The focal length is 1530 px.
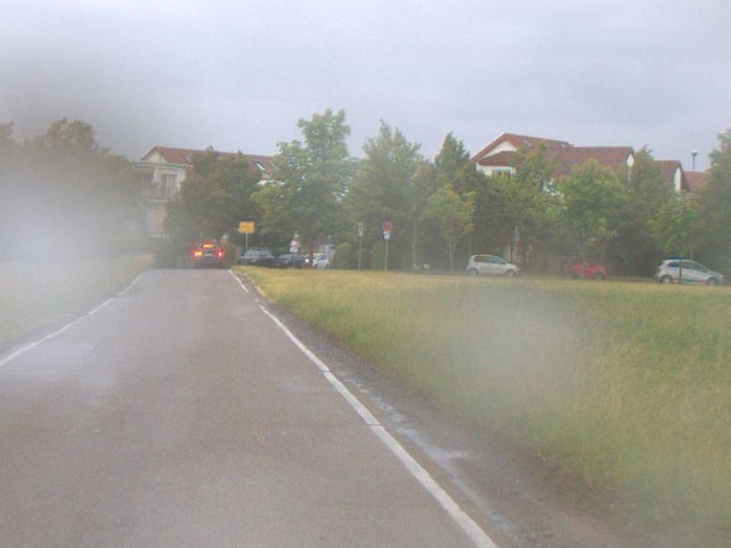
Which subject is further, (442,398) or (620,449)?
(442,398)

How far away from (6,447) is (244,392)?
16.3ft

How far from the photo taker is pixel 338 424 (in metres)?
13.8

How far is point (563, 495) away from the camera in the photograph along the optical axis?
33.8 feet

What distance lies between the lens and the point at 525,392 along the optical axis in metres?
13.0

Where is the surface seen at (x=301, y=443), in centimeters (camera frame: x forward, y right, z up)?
(1229, -52, -130)

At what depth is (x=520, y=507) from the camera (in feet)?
32.4

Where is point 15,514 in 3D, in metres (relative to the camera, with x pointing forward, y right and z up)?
(8.69, -2.01, -1.32)

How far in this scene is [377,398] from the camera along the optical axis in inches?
642

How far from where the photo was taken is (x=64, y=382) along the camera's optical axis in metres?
17.0

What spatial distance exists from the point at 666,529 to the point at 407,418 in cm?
611

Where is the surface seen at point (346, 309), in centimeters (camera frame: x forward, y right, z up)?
(3060, -38, -67)

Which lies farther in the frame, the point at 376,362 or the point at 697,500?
the point at 376,362

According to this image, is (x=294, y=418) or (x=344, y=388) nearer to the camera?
(x=294, y=418)

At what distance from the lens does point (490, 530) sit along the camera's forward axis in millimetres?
8841

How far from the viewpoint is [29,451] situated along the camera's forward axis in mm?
11183

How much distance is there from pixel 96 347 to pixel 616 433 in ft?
44.2

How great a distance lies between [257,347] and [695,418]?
12.4 m

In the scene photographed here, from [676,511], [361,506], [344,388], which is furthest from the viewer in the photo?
[344,388]

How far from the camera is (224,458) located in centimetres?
1123

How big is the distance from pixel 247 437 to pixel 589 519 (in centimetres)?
374

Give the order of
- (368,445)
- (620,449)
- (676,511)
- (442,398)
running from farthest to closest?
(442,398) → (368,445) → (620,449) → (676,511)

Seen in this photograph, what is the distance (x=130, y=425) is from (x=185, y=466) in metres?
2.35
